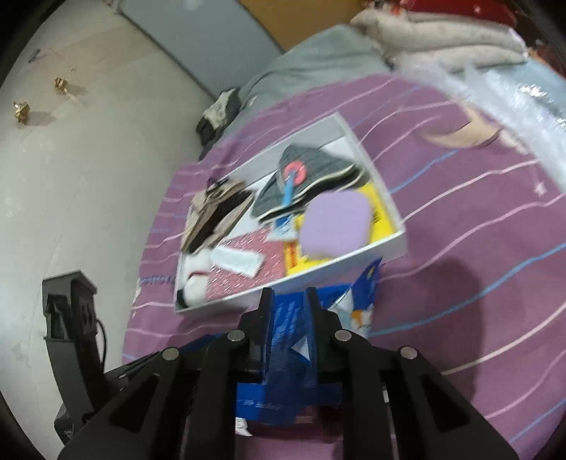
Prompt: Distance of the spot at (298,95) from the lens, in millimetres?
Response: 384 mm

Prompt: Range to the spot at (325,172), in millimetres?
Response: 196 mm

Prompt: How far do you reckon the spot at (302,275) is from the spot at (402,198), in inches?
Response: 4.5 in

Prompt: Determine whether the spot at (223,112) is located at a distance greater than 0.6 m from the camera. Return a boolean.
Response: true

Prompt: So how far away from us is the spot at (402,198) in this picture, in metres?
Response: 0.177 m

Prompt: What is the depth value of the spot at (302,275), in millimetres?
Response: 164 mm

